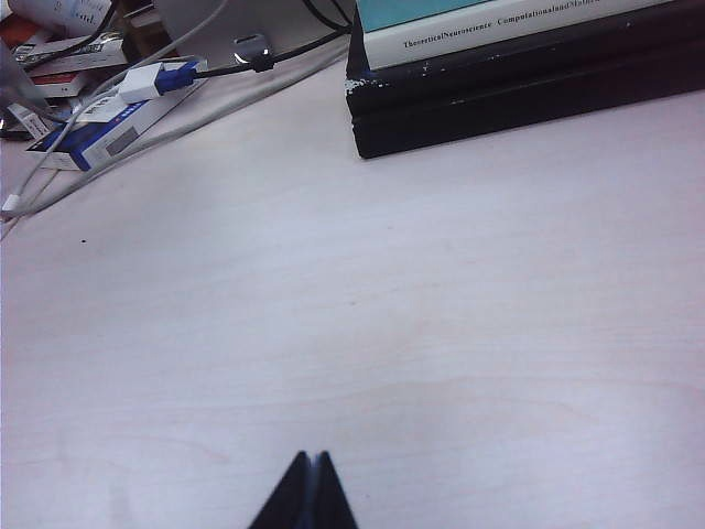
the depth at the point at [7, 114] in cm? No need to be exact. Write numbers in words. Sixty-four centimetres.
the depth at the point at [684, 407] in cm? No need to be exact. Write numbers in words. Nineteen centimetres.
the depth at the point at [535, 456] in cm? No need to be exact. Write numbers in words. Nineteen centimetres.
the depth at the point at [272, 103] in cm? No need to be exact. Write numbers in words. Forty-nine centimetres.
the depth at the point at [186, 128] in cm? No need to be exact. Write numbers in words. Fifty centimetres.
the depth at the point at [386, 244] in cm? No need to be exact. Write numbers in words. Thirty centimetres.
